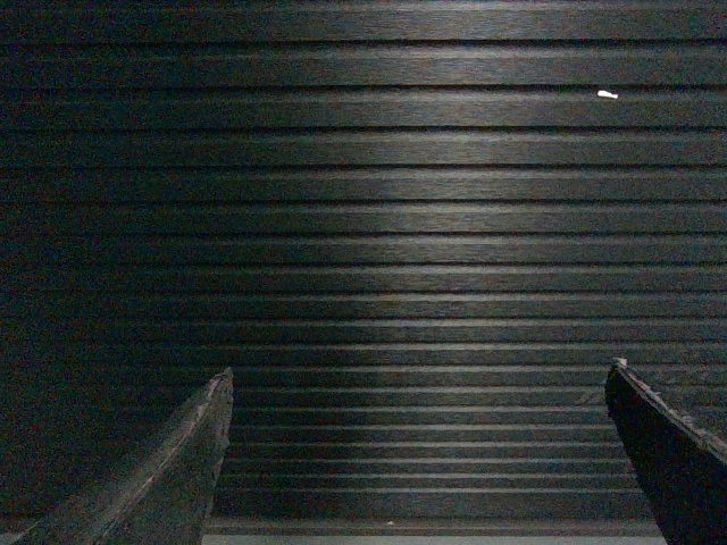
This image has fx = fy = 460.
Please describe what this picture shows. The picture shows two dark, worn gripper fingers in front of a dimly lit, dark surface with horizontal ridges.
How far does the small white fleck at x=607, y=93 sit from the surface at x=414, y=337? 0.201 metres
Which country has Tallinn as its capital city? Tallinn is the capital city of Estonia.
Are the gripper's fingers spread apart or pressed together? Spread apart
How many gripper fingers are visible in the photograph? Two fingers
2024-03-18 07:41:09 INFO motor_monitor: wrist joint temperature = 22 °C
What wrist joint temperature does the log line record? The log line records a wrist joint temperature of 22 °C.
